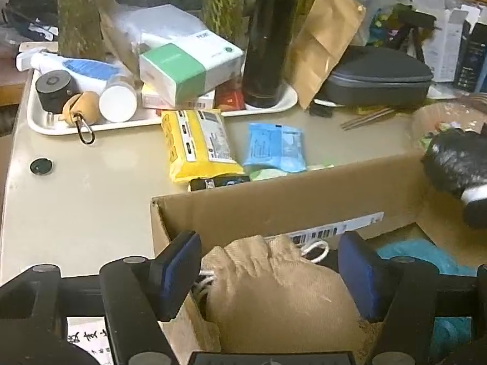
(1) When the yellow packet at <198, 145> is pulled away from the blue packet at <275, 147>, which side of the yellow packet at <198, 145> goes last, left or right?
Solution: right
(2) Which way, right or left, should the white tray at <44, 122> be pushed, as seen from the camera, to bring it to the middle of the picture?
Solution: right
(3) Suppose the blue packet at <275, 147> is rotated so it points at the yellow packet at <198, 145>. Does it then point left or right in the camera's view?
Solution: left
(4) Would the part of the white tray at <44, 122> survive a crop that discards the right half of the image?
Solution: yes
